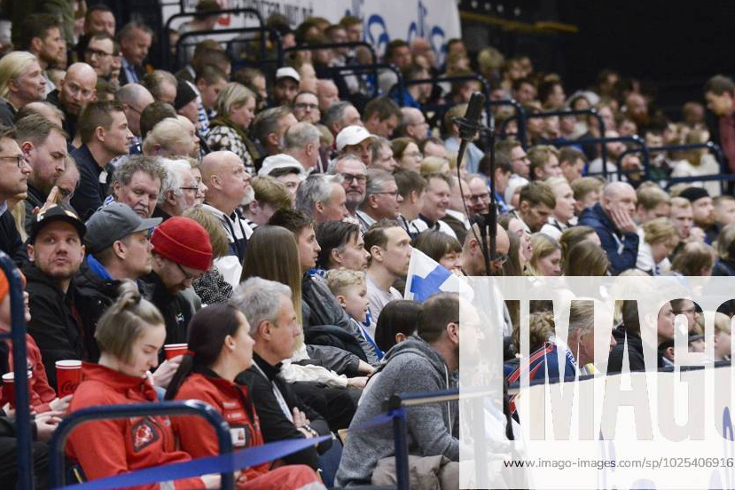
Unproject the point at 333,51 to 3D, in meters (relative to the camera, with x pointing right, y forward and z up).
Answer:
(-0.34, 29.01, 1.98)

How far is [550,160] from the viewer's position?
26.7 meters

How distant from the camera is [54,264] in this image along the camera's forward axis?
1152cm

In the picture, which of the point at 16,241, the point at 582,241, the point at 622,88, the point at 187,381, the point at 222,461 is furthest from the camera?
the point at 622,88

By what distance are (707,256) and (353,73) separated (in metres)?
7.45

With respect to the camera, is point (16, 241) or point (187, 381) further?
point (16, 241)

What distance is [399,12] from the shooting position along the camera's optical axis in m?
34.3

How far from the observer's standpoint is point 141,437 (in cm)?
978

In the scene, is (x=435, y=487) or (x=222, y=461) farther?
(x=435, y=487)

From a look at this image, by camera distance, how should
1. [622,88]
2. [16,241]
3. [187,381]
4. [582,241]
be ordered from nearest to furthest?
[187,381]
[16,241]
[582,241]
[622,88]

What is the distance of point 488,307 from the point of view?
14650mm

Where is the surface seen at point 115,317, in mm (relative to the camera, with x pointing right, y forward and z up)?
(-900, 10134, -258)

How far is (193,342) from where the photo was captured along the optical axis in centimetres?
1064

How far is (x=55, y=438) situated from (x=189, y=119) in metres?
11.4

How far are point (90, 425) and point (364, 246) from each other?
754cm

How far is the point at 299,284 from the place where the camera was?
44.8 ft

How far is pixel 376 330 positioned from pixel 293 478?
485 centimetres

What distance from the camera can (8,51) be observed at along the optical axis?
2091 centimetres

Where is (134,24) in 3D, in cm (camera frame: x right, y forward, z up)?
(-193, 2350, 183)

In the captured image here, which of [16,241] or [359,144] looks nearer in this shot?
[16,241]

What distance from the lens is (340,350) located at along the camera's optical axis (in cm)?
1445

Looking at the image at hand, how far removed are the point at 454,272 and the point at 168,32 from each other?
32.8 ft

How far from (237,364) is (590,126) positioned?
2333 cm
